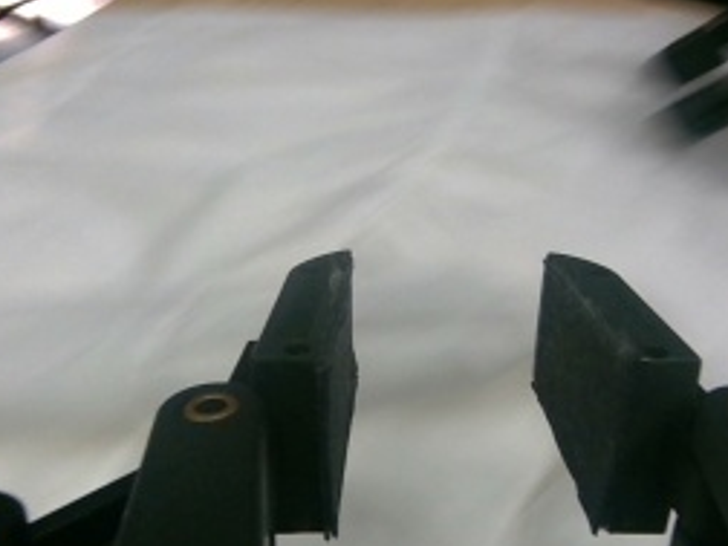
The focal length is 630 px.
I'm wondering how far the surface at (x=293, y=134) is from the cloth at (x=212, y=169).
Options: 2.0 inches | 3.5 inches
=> 2.0 inches
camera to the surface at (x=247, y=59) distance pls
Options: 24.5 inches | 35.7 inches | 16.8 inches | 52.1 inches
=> 16.8 inches
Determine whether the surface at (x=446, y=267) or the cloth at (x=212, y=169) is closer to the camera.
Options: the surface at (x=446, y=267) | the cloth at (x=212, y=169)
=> the surface at (x=446, y=267)
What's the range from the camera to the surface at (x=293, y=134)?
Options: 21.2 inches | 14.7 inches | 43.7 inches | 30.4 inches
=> 14.7 inches
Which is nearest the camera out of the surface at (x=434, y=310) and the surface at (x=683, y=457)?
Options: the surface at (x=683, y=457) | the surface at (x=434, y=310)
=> the surface at (x=683, y=457)
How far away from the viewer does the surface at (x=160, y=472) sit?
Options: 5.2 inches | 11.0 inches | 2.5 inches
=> 2.5 inches
